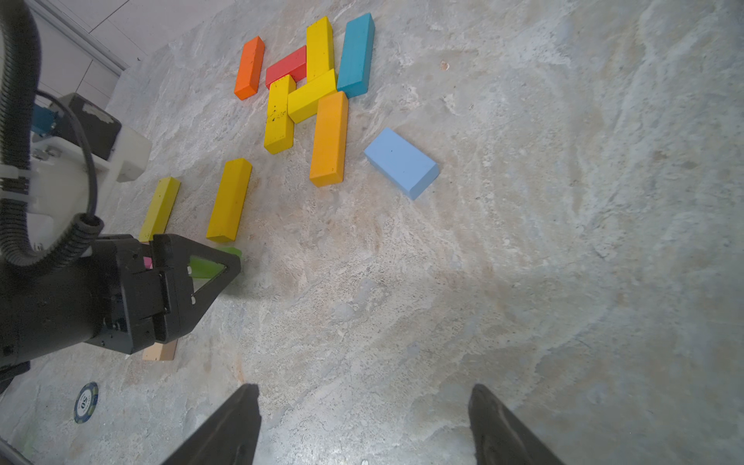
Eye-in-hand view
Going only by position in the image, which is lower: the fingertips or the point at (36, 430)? the point at (36, 430)
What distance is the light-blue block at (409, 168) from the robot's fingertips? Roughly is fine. 15 centimeters
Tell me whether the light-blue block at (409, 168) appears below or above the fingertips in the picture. above
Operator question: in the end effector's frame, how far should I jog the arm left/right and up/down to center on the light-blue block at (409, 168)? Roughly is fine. right: 4 centimeters / up: 5 centimeters
